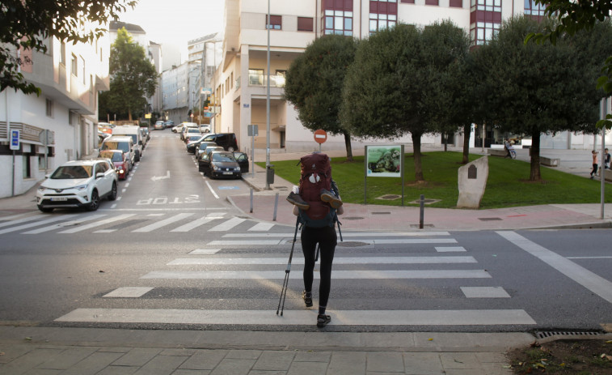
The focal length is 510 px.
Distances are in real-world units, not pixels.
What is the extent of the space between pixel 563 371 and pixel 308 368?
6.74ft

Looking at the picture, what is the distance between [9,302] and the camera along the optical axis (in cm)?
674

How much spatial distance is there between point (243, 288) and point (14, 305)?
2.95m

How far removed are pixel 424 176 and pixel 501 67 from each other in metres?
7.26

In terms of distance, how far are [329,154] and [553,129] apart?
2338 cm

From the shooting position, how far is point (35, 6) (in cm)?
734

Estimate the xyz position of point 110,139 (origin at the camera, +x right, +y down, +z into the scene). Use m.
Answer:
(-13.14, -3.20, 34.47)

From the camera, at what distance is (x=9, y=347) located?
4.93 metres

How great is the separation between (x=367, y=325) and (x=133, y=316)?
108 inches

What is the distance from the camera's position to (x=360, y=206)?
762 inches

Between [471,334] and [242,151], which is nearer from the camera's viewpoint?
[471,334]

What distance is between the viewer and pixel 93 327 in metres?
5.68

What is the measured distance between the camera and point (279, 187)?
26.0 m

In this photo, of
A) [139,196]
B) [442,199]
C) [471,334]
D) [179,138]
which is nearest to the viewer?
[471,334]

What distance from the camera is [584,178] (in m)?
25.6

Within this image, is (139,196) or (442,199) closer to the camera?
(442,199)

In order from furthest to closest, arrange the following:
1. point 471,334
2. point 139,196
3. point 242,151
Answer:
point 242,151 → point 139,196 → point 471,334

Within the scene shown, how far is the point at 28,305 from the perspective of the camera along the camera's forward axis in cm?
660

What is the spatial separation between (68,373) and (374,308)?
345 cm

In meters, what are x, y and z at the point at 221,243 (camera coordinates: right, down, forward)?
(-1.87, 1.24, 11.41)

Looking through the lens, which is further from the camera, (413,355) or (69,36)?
(69,36)

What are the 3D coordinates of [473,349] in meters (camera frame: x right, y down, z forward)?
(1.55, 1.49, 4.74)

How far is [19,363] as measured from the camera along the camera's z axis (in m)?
4.50
